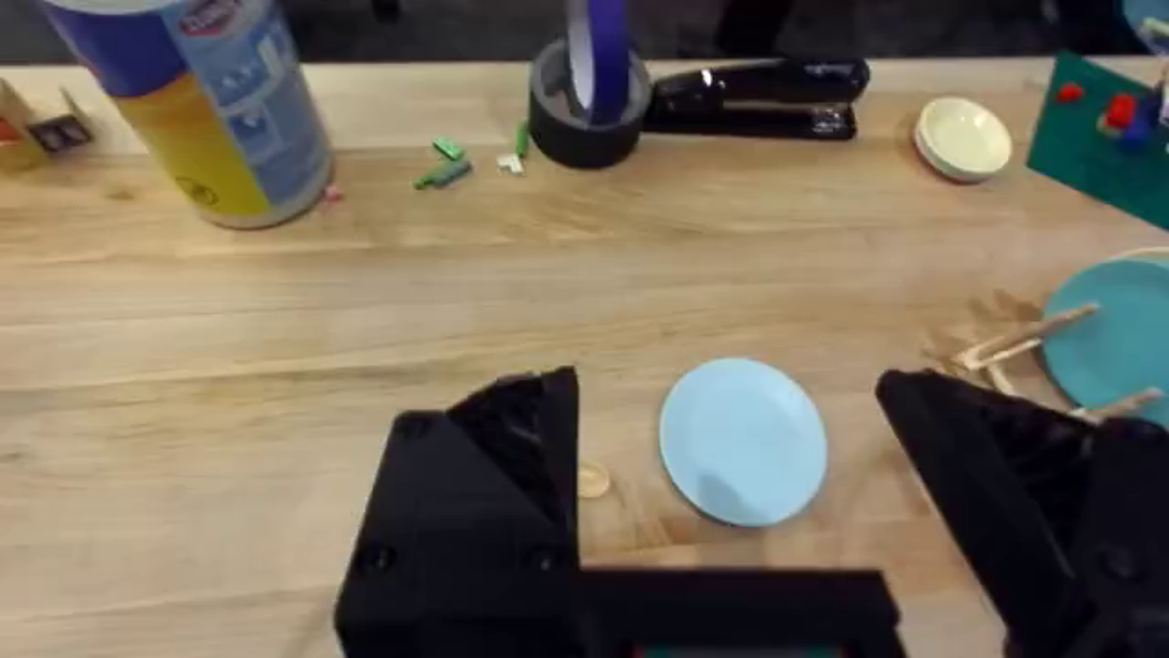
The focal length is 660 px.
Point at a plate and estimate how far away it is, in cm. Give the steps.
Location: (740, 428)
Opposite edges: (743, 359), (743, 525)
Size in the image = 525 - 359 = 166 px
Real size ≈ 11.4 cm
Depth = focal length * real size / size in the image = 660 * 11.4 / 166 = 45.3 cm
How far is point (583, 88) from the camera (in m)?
0.499
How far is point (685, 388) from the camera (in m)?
0.460
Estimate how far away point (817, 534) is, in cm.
43.6
